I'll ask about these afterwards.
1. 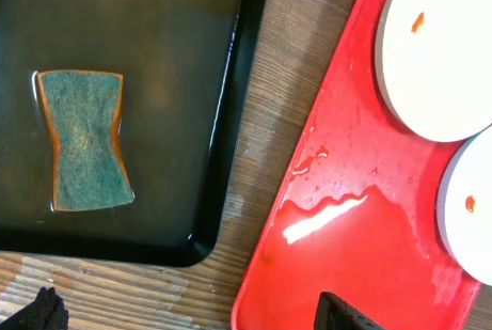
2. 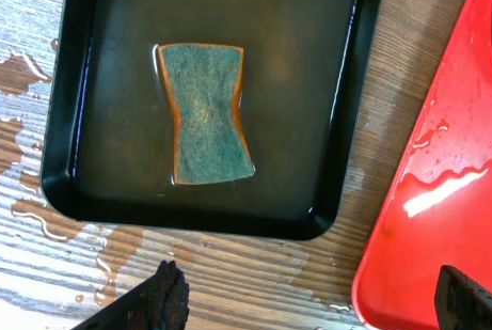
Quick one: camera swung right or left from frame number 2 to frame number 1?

right

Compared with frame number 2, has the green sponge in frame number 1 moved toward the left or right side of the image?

left

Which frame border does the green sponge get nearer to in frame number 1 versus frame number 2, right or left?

left

